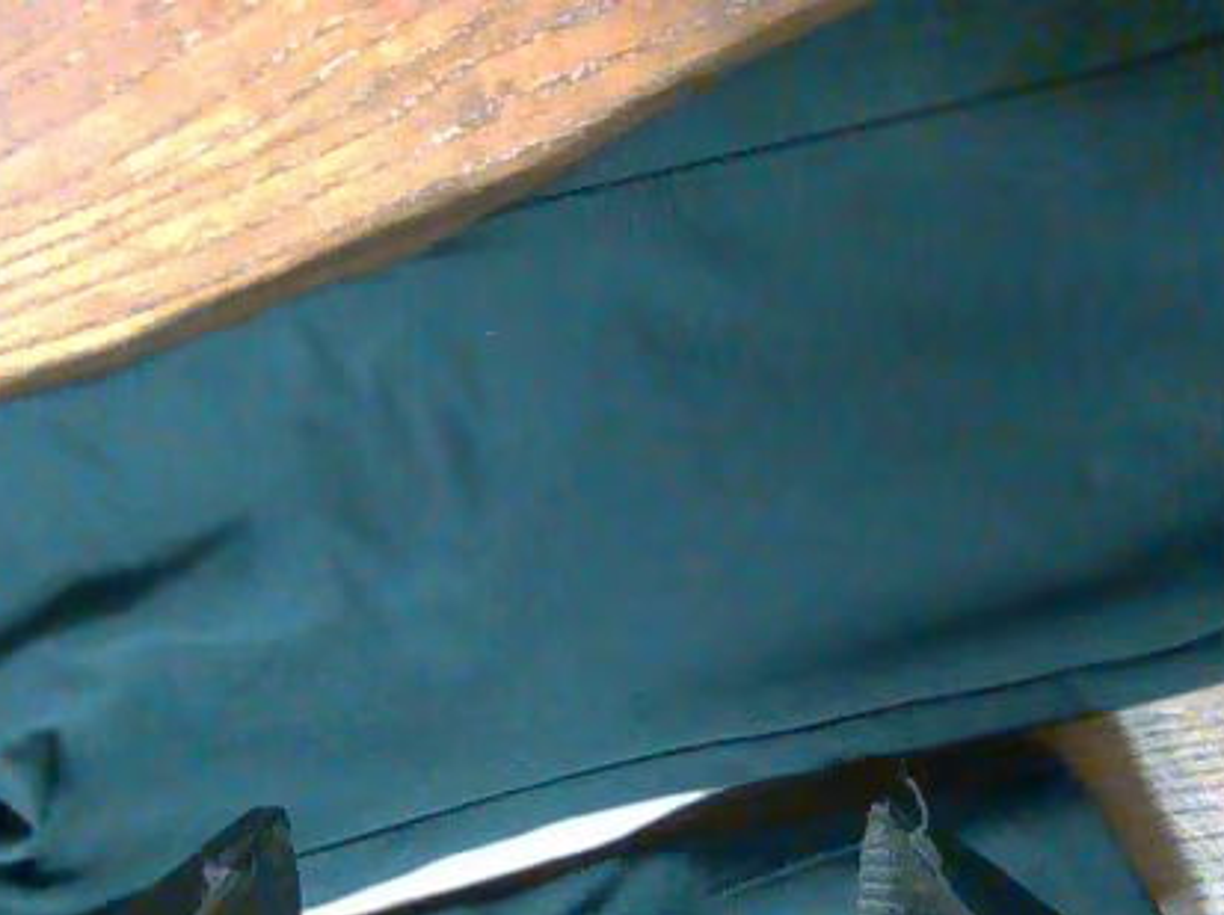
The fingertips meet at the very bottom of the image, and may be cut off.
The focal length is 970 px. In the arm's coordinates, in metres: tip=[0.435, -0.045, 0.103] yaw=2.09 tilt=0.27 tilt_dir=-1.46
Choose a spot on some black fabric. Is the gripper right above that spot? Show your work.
Black fabric: at (899, 433)
Where the gripper would land: (711, 530)
Error right in the image ≈ 0.035 m
Error up in the image ≈ 0.023 m
Image right, in the arm's axes = (cos(yaw), sin(yaw)) = (cos(2.09), sin(2.09)) = (-0.496, 0.868)
Image up, in the arm's axes = (-sin(yaw), cos(yaw)) = (-0.868, -0.496)
Move = error right × image right + error up × image up = 0.035 × (-0.496, 0.868) + 0.023 × (-0.868, -0.496) = (-0.037, 0.019) m
Goal = tip + move = (0.435, -0.045) + (-0.037, 0.019) = (0.398, -0.026) m
Length of the move = √((-0.037)² + 0.019²) = 0.042 m
Lined up (within 0.02 m)? 0.042 ≥ 0.02, so no
